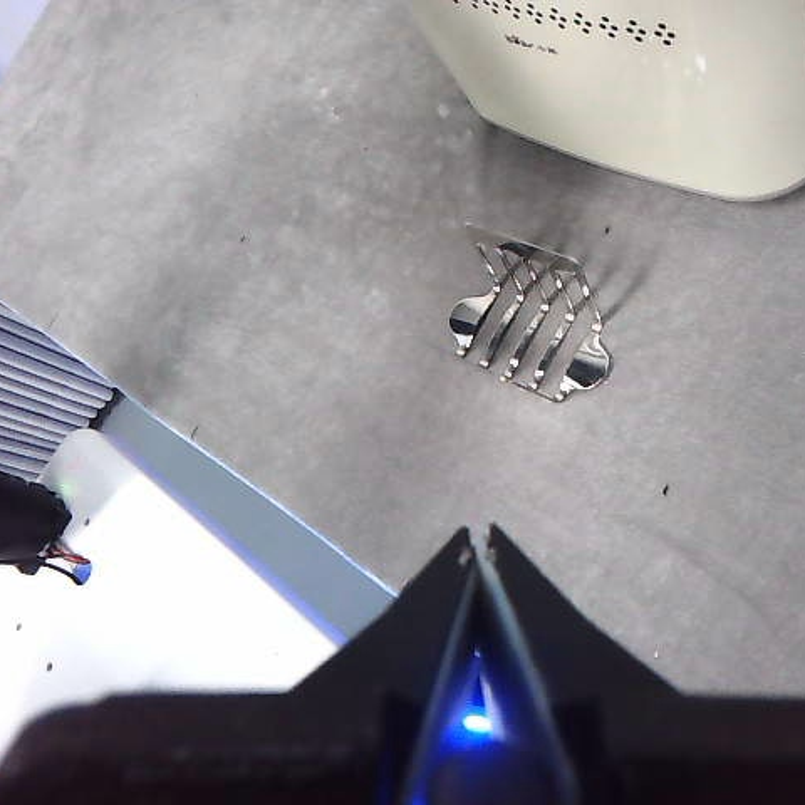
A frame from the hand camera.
My fingers vs the toaster at x=725, y=99: how far apart, left to right? Give it in centimeters.
=> right 11.0
gripper to the small brushed-steel pronged rack at x=539, y=284: go left or go right?
=> right
In this camera frame, is the toaster at x=725, y=99 above or below where the gripper is pointing, i.e. should it move up or down?
=> up
Tell me whether the jaws would still fall short of the small brushed-steel pronged rack at x=539, y=284 once pushed 70 cm along their axis. Reply YES or NO.
=> NO
How far should the end effector advance along its axis to be level with the toaster at x=725, y=99? Give it in centimeters. Leave out the unit.
=> 26.4
